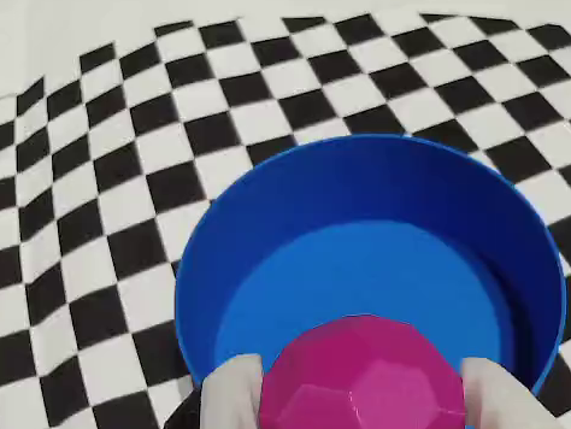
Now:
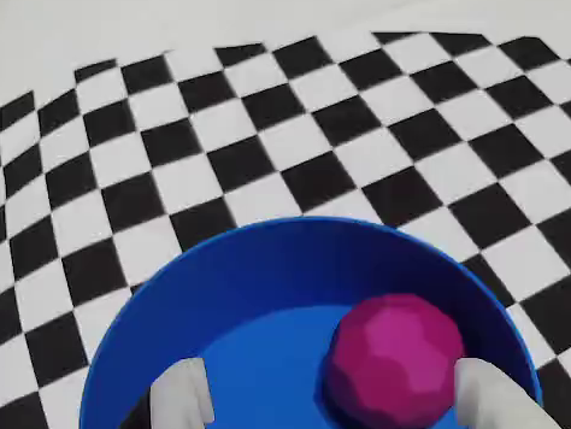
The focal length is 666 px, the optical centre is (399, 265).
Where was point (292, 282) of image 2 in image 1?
[355, 196]
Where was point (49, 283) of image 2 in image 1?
[131, 196]
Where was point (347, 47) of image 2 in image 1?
[398, 24]
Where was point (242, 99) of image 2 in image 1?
[308, 59]
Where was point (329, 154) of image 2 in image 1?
[384, 106]
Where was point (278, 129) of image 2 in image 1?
[340, 84]
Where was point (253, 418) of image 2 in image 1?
[316, 307]
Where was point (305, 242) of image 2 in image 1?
[372, 158]
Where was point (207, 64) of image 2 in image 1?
[276, 30]
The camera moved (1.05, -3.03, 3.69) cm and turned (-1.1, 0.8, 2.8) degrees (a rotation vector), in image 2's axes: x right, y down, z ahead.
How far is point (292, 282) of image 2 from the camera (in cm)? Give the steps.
In image 1: (355, 196)
Lens distortion: small
With the camera's turn undone = (355, 196) rotated by (1.1, -0.8, -2.8) degrees = (342, 185)
Shift in y = 185 - 282 = -97 px
Pixels from centre = 185 - 265 = -80 px
Depth = (focal length * move down - pixels from centre * move ahead) / shift = (666 * (-3.03) - (-80) * 3.69) / (-97) = (-2017.98 - (-295.2)) / (-97) = -1722.78 / (-97) = 17.8 cm
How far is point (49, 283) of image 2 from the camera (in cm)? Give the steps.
In image 1: (131, 196)
Lens distortion: too large to triangulate
Depth by eye: about 18.6 cm
